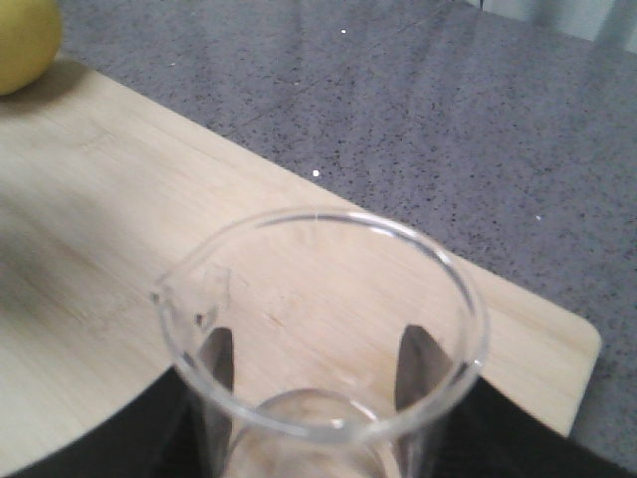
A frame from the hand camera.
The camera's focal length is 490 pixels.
[INFO] farther object (pixel (473, 234) | pixel (603, 77)): Pixel (603, 77)
[INFO] point-to-point distance pixel (603, 77)–pixel (454, 326): 30cm
[INFO] range to pixel (578, 298): 21cm
[INFO] distance between pixel (473, 234) and pixel (234, 57): 23cm
[INFO] pixel (453, 380) range from camera: 9cm
